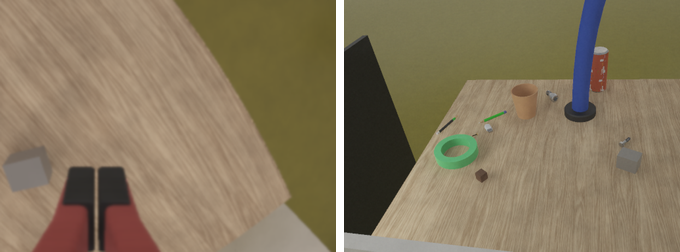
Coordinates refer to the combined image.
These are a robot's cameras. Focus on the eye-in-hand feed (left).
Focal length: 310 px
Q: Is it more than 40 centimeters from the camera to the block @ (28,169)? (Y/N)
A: N
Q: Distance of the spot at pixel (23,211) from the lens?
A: 36.6 centimeters
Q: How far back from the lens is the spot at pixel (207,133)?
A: 39.1 centimeters
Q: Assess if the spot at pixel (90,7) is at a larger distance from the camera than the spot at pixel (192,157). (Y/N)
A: N
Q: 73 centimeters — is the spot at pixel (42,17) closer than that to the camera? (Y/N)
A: Y
